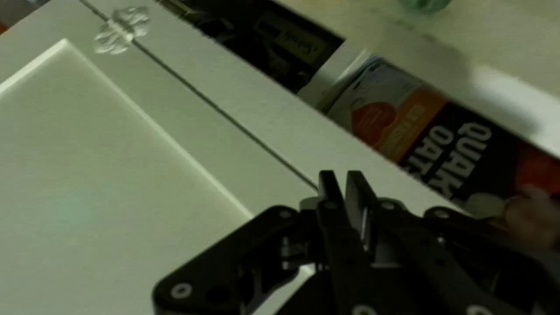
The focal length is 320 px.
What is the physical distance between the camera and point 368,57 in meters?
0.276

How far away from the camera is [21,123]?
299 mm

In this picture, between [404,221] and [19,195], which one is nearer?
[404,221]

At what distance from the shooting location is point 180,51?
29.9 centimetres

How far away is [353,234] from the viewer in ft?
0.331

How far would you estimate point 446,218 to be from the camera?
0.384 feet

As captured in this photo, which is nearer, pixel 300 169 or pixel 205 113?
pixel 300 169

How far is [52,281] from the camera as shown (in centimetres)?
23.2

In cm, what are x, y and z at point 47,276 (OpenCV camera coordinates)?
(-17.2, 8.6, 23.5)

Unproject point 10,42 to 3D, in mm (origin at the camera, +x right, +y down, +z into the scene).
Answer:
(-289, -124, 342)

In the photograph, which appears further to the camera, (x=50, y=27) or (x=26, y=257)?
(x=50, y=27)

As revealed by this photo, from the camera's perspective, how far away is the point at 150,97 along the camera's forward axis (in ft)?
0.931

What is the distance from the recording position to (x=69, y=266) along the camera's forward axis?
0.772 ft

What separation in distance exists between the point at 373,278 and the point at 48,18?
429 mm

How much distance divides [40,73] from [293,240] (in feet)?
1.118

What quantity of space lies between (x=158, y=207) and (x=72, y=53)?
204 millimetres

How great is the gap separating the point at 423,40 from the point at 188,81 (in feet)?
0.651

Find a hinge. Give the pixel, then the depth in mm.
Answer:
(122, 30), 319 mm
